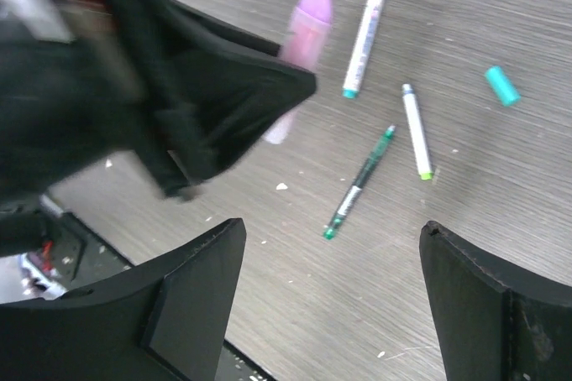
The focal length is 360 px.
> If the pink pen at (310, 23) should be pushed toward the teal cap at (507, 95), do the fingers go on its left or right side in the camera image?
left
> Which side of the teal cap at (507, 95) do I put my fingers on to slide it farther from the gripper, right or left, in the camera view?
left
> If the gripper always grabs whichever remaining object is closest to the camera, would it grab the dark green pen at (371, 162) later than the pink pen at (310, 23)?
yes
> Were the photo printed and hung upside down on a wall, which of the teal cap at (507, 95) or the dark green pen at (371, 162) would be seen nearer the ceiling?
the dark green pen
